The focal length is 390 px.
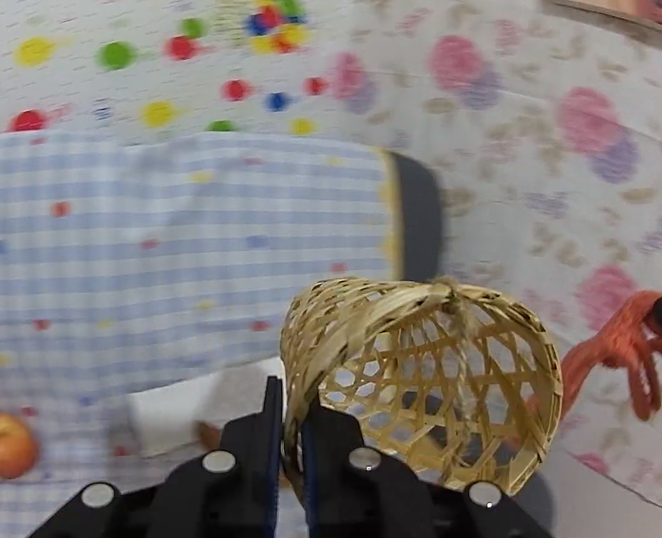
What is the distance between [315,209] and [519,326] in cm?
38.7

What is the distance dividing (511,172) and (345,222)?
315mm

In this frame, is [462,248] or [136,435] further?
[462,248]

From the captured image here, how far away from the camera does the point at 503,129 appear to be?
0.580m

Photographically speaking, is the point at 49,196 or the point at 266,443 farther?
the point at 49,196

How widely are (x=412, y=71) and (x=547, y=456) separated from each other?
77.3cm

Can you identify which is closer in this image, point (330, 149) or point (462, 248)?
point (330, 149)

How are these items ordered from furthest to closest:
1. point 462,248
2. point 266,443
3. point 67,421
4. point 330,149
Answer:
point 462,248
point 330,149
point 67,421
point 266,443

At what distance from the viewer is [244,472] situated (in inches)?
2.91

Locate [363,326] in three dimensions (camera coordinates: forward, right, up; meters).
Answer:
(0.099, 0.008, -0.015)

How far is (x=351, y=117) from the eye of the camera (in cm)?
77.5

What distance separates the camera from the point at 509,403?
0.415 ft

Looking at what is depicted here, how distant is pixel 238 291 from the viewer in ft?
1.408

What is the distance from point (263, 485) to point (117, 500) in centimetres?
3.1

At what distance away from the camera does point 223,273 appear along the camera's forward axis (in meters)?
0.416

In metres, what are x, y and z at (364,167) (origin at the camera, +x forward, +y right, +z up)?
(0.520, 0.048, 0.140)

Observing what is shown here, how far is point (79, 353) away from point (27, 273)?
3.93 inches

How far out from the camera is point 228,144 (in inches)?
16.64

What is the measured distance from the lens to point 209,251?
0.404 metres

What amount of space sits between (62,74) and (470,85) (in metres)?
0.643

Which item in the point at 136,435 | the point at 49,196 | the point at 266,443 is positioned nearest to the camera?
the point at 266,443

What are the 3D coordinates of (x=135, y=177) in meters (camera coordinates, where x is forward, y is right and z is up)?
(0.342, -0.192, 0.094)

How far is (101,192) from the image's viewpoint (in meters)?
0.320
